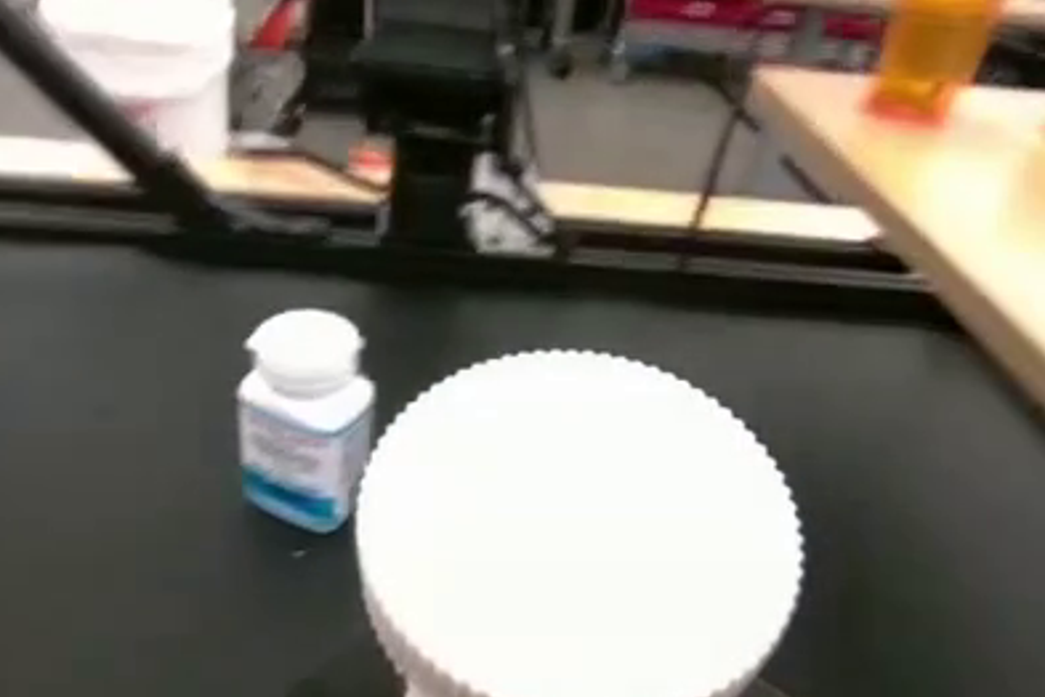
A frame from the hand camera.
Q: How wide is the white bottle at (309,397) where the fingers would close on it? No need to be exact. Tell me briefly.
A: The real width of the white bottle at (309,397) is roughly 0.05 meters.
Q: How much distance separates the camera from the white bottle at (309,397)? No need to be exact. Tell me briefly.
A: The distance from the camera to the white bottle at (309,397) is 0.34 meters.
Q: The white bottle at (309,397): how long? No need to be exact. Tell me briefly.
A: The object referred to as the white bottle at (309,397) is roughly 0.09 meters long.
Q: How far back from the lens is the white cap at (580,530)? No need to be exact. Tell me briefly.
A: The depth of the white cap at (580,530) is 0.05 meters.
